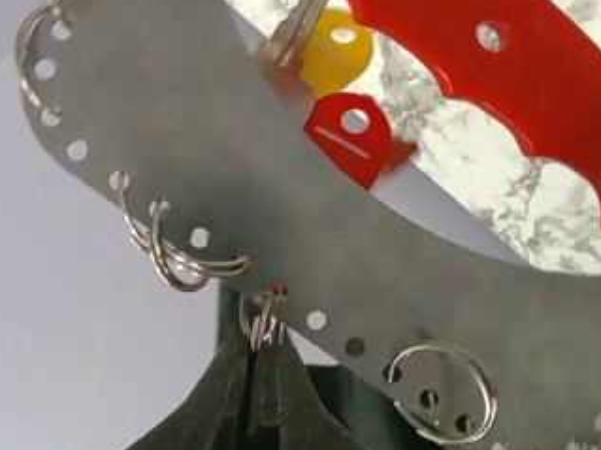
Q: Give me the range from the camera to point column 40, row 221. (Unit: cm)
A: About 78.6 centimetres.
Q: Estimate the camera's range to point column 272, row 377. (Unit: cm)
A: About 11.8 centimetres.
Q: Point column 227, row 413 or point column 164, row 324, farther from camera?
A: Point column 164, row 324.
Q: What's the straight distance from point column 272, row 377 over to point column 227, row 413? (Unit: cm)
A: About 1.7 centimetres.
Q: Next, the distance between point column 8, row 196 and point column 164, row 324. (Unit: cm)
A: About 22.1 centimetres.
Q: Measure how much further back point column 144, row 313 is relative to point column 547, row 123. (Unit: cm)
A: About 59.0 centimetres.
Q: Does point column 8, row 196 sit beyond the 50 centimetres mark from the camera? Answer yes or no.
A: Yes.
